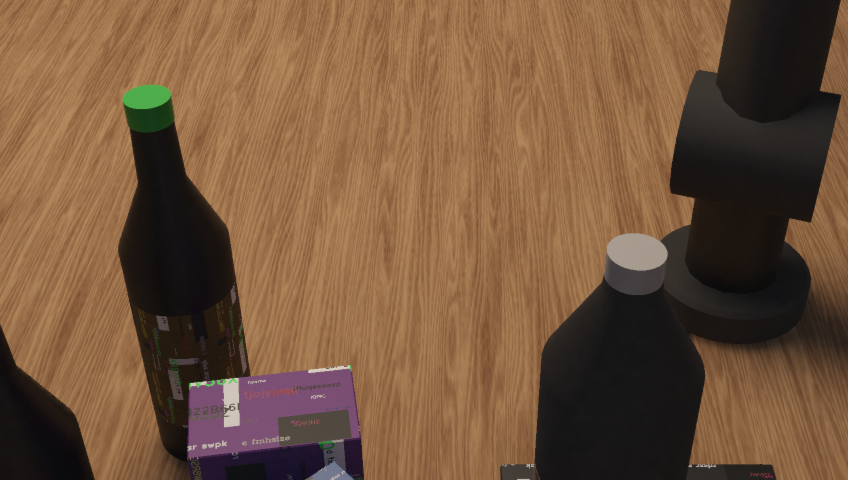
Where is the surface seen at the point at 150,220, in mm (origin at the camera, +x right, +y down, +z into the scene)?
(-180, -13, 746)

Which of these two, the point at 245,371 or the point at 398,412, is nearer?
the point at 245,371

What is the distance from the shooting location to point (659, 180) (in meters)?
1.158

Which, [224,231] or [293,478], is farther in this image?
[224,231]

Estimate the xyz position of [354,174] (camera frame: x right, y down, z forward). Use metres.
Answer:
(-0.072, -0.068, 1.174)

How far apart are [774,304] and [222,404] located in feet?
1.622

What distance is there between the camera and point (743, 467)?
0.805 metres

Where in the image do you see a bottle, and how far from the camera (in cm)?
(176, 271), 75.4 cm

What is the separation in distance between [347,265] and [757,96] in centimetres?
40.1

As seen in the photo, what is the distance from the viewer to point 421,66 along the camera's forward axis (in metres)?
1.352

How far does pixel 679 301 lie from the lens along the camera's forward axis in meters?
0.963

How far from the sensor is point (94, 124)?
125.9 cm

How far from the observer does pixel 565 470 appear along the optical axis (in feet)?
2.038

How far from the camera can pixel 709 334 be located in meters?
0.961

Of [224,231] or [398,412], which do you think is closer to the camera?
[224,231]

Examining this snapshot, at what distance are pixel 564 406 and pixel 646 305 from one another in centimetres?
7.1

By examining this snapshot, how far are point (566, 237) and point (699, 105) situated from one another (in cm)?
23.8

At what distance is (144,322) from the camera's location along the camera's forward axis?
0.789 meters
